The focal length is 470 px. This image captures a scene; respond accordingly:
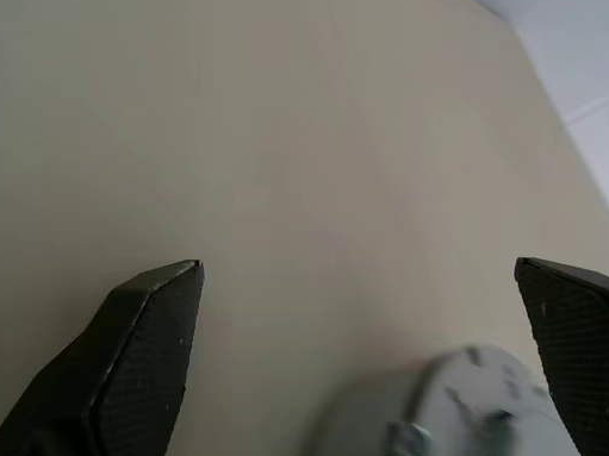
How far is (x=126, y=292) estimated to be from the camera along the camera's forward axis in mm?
73

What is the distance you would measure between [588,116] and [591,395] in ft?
2.057

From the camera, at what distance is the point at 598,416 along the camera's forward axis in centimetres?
7.2

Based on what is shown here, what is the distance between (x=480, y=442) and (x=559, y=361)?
41 millimetres

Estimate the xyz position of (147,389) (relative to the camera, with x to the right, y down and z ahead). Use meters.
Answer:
(-0.024, 0.025, 0.070)

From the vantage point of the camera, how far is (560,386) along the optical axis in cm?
8.4

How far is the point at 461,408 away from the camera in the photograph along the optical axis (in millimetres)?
118

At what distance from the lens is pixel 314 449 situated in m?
0.122

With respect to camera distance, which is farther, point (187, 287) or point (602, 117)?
point (602, 117)

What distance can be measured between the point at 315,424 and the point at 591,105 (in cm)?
62.2

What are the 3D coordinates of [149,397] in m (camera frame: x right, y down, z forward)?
(-0.024, 0.026, 0.072)

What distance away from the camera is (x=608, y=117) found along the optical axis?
577 mm

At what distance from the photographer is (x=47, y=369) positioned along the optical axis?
2.39 inches

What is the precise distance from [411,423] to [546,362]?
35mm

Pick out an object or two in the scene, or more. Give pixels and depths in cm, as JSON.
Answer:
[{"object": "lid", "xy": [463, 439], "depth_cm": 11.2}]

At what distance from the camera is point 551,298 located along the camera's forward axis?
87 millimetres
